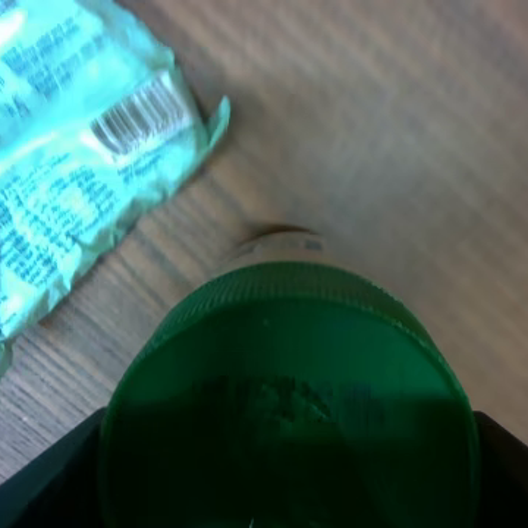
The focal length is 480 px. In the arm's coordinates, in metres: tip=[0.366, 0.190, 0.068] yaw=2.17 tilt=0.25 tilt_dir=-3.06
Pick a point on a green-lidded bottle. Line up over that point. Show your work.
Green-lidded bottle: pixel (288, 420)
Going straight down, the gripper lands at: (304, 436)
Error right in the picture ~ -0.005 m
Error up in the picture ~ 0.017 m
Picture right, in the arm's axes = (cos(yaw), sin(yaw)) = (cos(2.17), sin(2.17)) = (-0.564, 0.826)
Picture up, in the arm's axes = (-sin(yaw), cos(yaw)) = (-0.826, -0.564)
Move = error right * picture right + error up * picture up = -0.005 * (-0.564, 0.826) + 0.017 * (-0.826, -0.564) = (-0.011, -0.014) m
New position = tip + move = (0.366, 0.190) + (-0.011, -0.014) = (0.355, 0.176) m
Distance to move = sqrt((-0.011)**2 + (-0.014)**2) = 0.018 m
Lined up before moving (within 0.02 m)? 0.018 < 0.02, so yes
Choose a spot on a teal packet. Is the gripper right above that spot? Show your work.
Teal packet: pixel (2, 181)
Going straight down, the gripper lands at: (304, 436)
Error right in the picture ~ -0.077 m
Error up in the picture ~ 0.049 m
Picture right, in the arm's axes = (cos(yaw), sin(yaw)) = (cos(2.17), sin(2.17)) = (-0.564, 0.826)
Picture up, in the arm's axes = (-sin(yaw), cos(yaw)) = (-0.826, -0.564)
Move = error right * picture right + error up * picture up = -0.077 * (-0.564, 0.826) + 0.049 * (-0.826, -0.564) = (0.003, -0.091) m
New position = tip + move = (0.366, 0.190) + (0.003, -0.091) = (0.369, 0.099) m
Distance to move = sqrt(0.003**2 + (-0.091)**2) = 0.091 m
Lined up (within 0.02 m)? 0.091 >= 0.02, so no
